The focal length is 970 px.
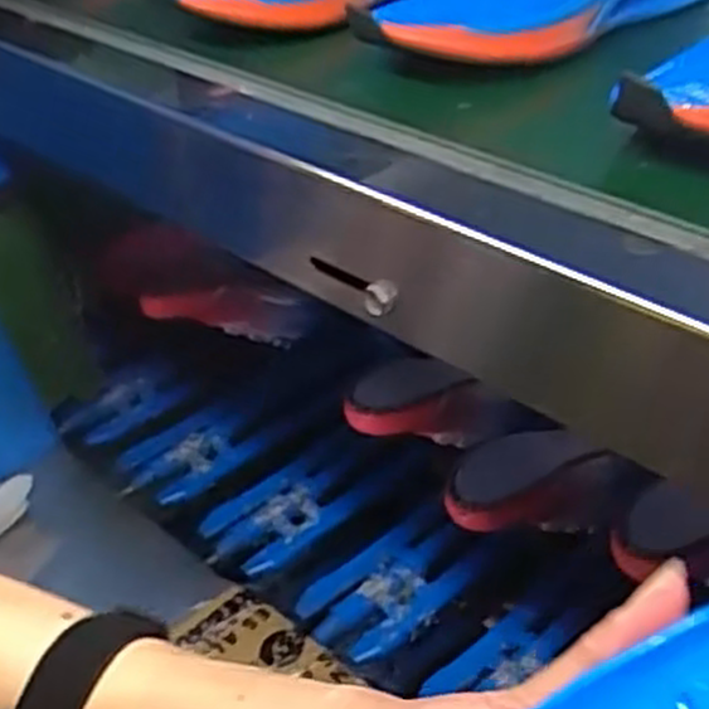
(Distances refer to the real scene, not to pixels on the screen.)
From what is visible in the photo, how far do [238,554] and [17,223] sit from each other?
36.4cm

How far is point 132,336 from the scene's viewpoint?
40.54 inches

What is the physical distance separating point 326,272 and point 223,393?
0.594 m

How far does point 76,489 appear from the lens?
911 millimetres

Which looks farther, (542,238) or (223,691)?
(542,238)

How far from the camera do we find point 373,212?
440mm

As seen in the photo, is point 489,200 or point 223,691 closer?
point 223,691

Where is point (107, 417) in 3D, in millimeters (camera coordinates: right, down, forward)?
(-255, 70, 1059)

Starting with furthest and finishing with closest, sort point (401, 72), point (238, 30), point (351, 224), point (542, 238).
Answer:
point (238, 30), point (401, 72), point (351, 224), point (542, 238)

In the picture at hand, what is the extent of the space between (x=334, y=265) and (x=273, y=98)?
0.370ft

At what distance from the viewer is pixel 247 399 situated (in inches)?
42.36

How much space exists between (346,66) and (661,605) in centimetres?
39.4

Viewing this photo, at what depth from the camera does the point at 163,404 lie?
3.513 ft

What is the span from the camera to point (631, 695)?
0.231m

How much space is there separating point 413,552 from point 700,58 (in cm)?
47.5

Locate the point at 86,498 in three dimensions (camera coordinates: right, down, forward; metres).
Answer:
(-0.240, 0.133, 0.905)

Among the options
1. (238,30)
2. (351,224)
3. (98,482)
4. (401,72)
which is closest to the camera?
(351,224)

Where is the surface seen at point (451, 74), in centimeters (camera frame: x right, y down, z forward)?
(5.2, -14.4, 52.5)

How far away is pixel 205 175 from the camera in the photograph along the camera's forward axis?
539 mm

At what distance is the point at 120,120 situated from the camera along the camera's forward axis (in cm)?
58.4

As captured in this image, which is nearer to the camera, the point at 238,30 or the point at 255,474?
the point at 238,30

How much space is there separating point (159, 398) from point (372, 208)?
676mm

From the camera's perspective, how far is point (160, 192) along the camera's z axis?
608 millimetres
